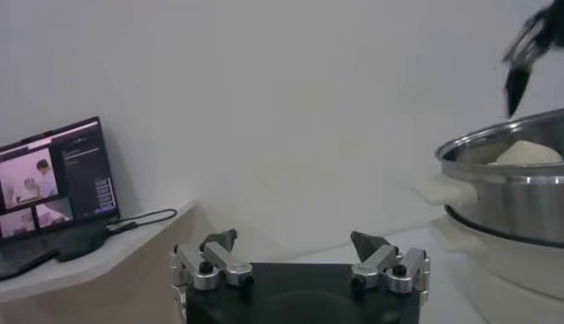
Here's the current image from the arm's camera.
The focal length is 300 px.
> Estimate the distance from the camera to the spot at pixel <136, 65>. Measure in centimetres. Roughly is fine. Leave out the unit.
74
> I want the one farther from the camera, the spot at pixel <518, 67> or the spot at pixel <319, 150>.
spot at pixel <319, 150>
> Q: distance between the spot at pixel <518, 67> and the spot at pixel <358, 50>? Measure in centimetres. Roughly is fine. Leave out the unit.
37
